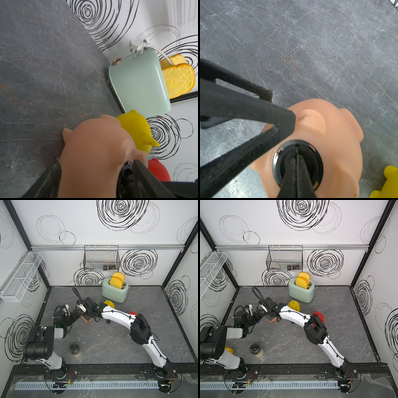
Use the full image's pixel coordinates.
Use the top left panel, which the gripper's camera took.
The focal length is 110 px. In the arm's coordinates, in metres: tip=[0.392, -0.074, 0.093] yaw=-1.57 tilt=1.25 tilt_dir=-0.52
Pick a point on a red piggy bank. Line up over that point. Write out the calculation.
Red piggy bank: pixel (158, 169)
Where the gripper would land: (37, 163)
Error right in the image ~ 0.376 m
Error up in the image ~ -0.017 m
Image right, in the arm's axes = (cos(yaw), sin(yaw)) = (cos(-1.57), sin(-1.57)) = (0.001, -1.000)
Image up, in the arm's axes = (-sin(yaw), cos(yaw)) = (1.000, 0.001)
Move = error right * image right + error up * image up = 0.376 * (0.001, -1.000) + (-0.017) * (1.000, 0.001) = (-0.017, -0.376) m
Goal = tip + move = (0.392, -0.074) + (-0.017, -0.376) = (0.375, -0.450) m
Length of the move = sqrt((-0.017)**2 + (-0.376)**2) = 0.376 m
Lined up to begin with (within 0.02 m)? 0.376 >= 0.02, so no
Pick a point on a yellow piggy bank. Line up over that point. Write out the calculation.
Yellow piggy bank: pixel (136, 128)
Where the gripper would land: (37, 163)
Error right in the image ~ 0.184 m
Error up in the image ~ 0.070 m
Image right, in the arm's axes = (cos(yaw), sin(yaw)) = (cos(-1.57), sin(-1.57)) = (0.001, -1.000)
Image up, in the arm's axes = (-sin(yaw), cos(yaw)) = (1.000, 0.001)
Move = error right * image right + error up * image up = 0.184 * (0.001, -1.000) + 0.070 * (1.000, 0.001) = (0.070, -0.184) m
Goal = tip + move = (0.392, -0.074) + (0.070, -0.184) = (0.462, -0.258) m
Length of the move = sqrt(0.070**2 + (-0.184)**2) = 0.197 m
Lined up to begin with (within 0.02 m)? 0.197 >= 0.02, so no
